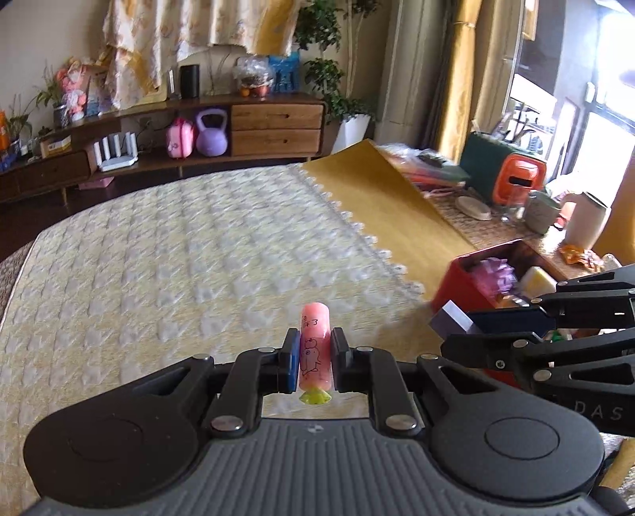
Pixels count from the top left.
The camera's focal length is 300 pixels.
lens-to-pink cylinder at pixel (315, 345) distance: 13.6 cm
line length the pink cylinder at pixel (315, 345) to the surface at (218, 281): 21.6 cm
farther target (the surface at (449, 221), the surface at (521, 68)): the surface at (521, 68)
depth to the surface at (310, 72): 152.6 cm
